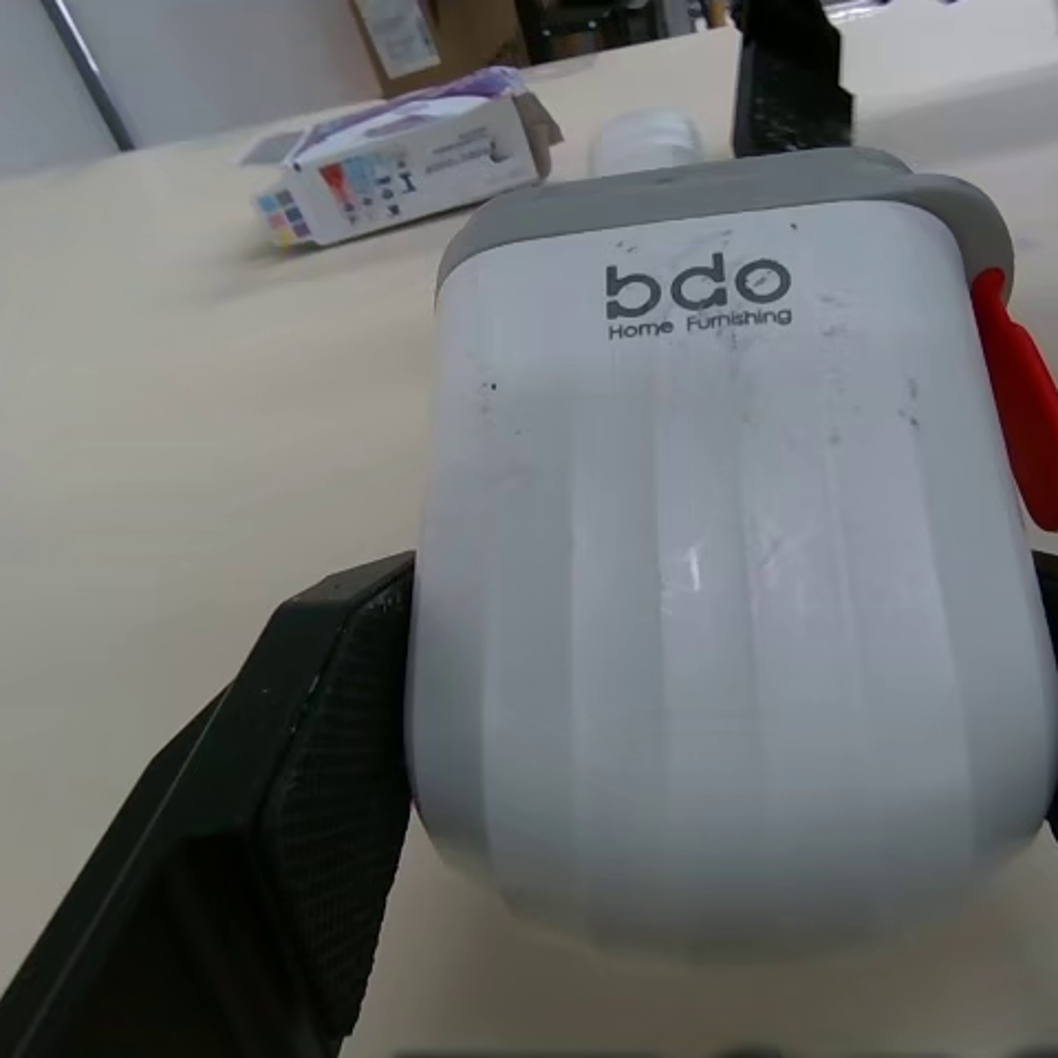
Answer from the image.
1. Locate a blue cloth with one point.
No blue cloth in view, so I can't say.
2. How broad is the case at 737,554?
5.8 centimeters.
